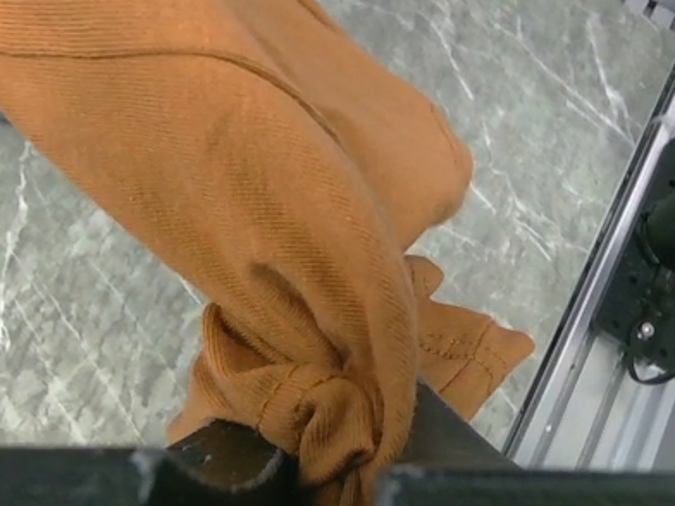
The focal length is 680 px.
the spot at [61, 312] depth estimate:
44.3 centimeters.
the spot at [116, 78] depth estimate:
8.1 centimeters.
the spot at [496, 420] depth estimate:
44.8 centimeters.
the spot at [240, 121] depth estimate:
8.2 centimeters.
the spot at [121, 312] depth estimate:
44.8 centimeters.
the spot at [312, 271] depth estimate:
8.5 centimeters.
